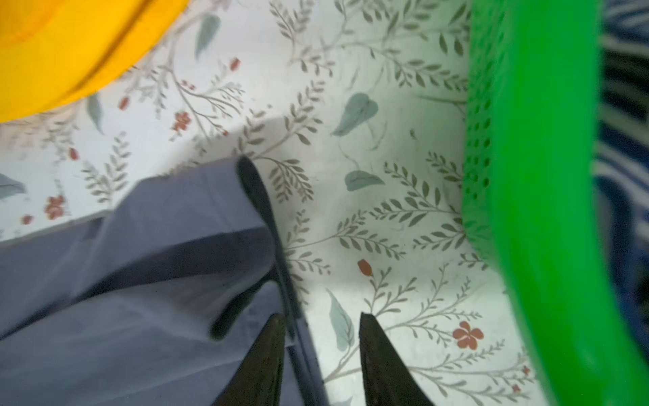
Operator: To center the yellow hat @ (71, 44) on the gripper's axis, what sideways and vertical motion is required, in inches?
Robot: 6.7 left and 4.2 up
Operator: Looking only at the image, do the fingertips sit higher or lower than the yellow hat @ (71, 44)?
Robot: lower
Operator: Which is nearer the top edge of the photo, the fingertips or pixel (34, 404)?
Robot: the fingertips
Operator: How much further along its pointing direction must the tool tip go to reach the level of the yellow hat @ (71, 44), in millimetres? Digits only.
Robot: 115
